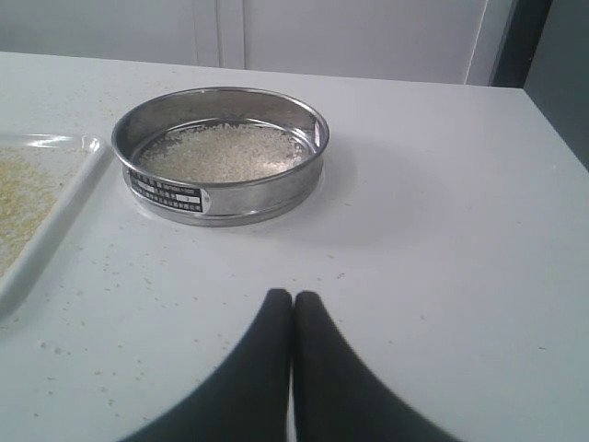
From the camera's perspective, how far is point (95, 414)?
0.262m

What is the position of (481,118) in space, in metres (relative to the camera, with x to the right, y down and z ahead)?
(0.239, -0.105, 0.580)

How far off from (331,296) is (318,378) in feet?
0.865

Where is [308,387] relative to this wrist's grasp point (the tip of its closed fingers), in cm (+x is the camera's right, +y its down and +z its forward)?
(0.3, -0.1, -4.5)

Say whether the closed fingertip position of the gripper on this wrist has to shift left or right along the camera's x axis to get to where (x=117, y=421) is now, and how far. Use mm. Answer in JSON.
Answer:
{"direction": "left", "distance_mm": 99}

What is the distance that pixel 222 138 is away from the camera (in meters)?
0.520

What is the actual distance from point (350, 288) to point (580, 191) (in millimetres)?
273

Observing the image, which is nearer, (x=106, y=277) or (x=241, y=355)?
(x=241, y=355)

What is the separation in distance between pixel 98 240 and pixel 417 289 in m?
0.262

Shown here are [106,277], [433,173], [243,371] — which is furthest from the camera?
[433,173]

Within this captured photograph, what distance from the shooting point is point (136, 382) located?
279 millimetres

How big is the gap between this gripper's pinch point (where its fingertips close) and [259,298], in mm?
218

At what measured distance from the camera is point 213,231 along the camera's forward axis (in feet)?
1.293

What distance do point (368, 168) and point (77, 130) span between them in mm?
344

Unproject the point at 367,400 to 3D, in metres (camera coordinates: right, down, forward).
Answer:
(0.011, 0.030, 0.070)

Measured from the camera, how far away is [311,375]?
0.254 ft

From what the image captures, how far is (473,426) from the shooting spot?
0.258 metres

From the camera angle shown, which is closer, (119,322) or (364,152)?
(119,322)

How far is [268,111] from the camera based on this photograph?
532 millimetres

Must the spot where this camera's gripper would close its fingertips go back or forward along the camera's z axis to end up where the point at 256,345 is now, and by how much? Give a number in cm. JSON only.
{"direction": "back", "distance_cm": 3.4}

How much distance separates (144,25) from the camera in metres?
0.938

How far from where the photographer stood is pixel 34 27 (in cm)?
97.3

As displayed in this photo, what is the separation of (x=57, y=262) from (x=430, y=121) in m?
0.441

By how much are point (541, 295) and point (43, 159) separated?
1.592 feet

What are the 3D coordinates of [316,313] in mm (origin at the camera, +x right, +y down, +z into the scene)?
(5, 25, 103)

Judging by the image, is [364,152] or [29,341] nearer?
[29,341]

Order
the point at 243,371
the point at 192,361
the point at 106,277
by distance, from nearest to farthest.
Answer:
the point at 243,371, the point at 192,361, the point at 106,277
